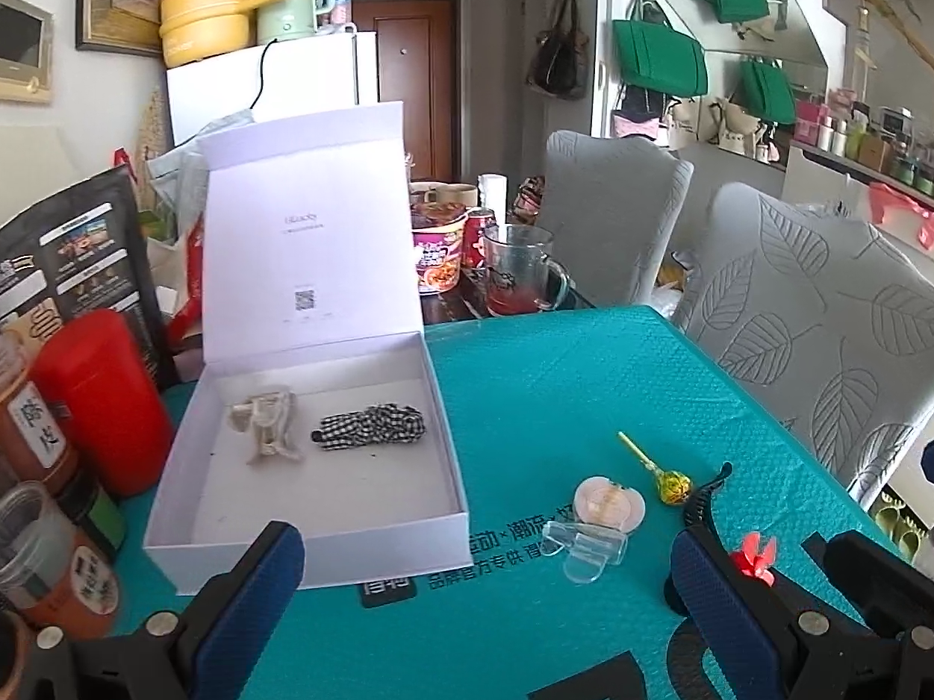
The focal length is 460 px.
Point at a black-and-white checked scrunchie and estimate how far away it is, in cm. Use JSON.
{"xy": [383, 422], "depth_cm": 37.0}
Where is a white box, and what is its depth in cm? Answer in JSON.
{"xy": [308, 207], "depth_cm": 41.1}
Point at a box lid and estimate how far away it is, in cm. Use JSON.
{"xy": [308, 247], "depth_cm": 40.8}
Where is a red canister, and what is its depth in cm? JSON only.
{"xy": [89, 372], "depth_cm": 25.5}
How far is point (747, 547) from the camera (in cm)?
25.3
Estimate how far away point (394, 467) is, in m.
0.36
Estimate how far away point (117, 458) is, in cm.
29.4
